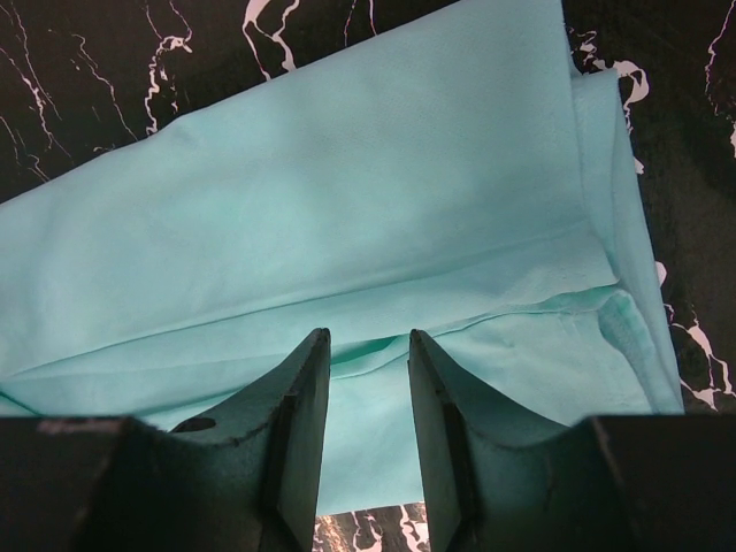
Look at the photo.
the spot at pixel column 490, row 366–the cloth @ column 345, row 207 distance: 10.6 cm
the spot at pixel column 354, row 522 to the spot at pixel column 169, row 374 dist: 15.1 cm
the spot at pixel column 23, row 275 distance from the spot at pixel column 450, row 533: 28.4 cm
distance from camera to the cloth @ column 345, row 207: 20.8 cm
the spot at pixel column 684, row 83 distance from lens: 16.6 cm
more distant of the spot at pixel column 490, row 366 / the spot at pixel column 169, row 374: the spot at pixel column 169, row 374
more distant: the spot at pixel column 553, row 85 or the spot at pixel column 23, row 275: the spot at pixel column 23, row 275
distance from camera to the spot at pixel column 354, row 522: 29.1 cm
